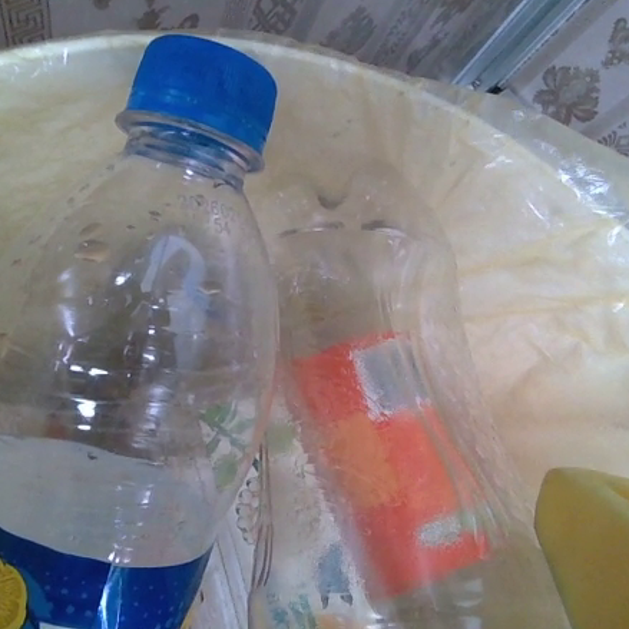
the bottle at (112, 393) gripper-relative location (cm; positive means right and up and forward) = [-2.5, 1.3, 1.1]
